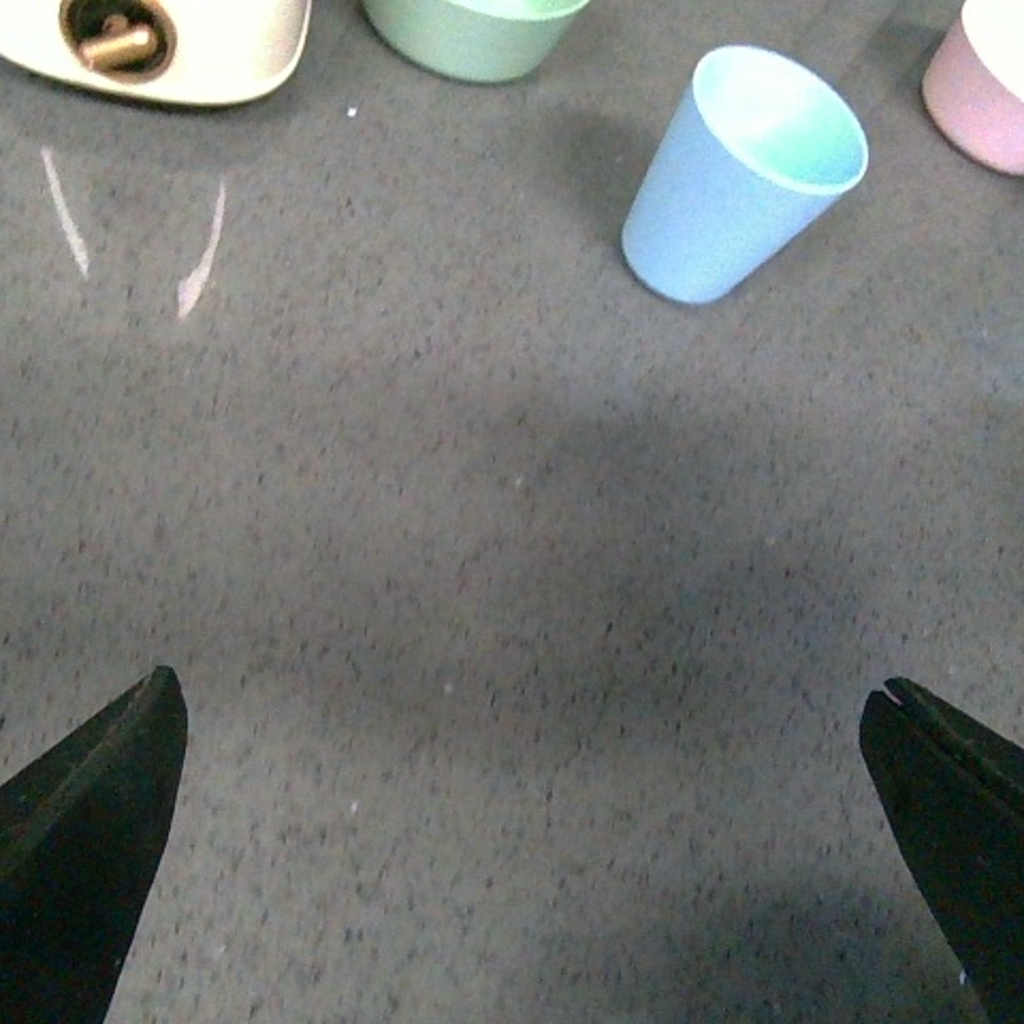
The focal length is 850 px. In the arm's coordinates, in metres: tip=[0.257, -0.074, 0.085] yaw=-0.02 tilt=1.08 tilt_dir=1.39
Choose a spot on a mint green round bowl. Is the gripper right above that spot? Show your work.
Mint green round bowl: pixel (472, 41)
Going straight down, the gripper lands at: (292, 885)
Error right in the image ~ 0.037 m
Error up in the image ~ 0.346 m
Image right, in the arm's axes = (cos(yaw), sin(yaw)) = (cos(-0.02), sin(-0.02)) = (1.000, -0.020)
Image up, in the arm's axes = (-sin(yaw), cos(yaw)) = (0.020, 1.000)
Move = error right * image right + error up * image up = 0.037 * (1.000, -0.020) + 0.346 * (0.020, 1.000) = (0.044, 0.345) m
Goal = tip + move = (0.257, -0.074) + (0.044, 0.345) = (0.301, 0.271) m
Distance to move = sqrt(0.044**2 + 0.345**2) = 0.348 m
Lined up (within 0.02 m)? 0.348 >= 0.02, so no
